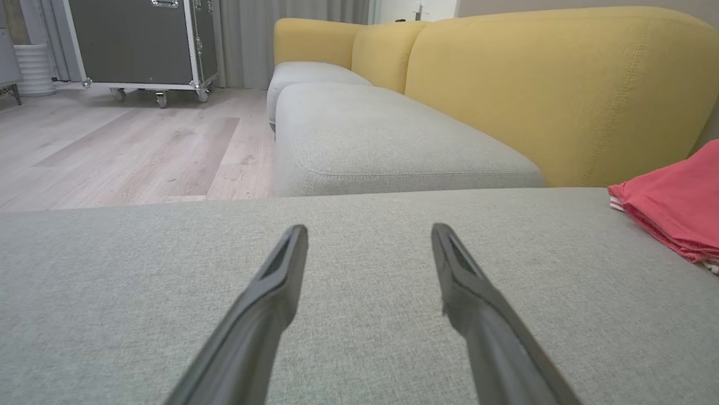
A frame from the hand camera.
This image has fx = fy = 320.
Prompt: Need to know the nearer one: the wooden floor located at (x=82, y=149) or the spot at (x=281, y=278). Not visible? Then just say 'not visible'.
Response: the spot at (x=281, y=278)

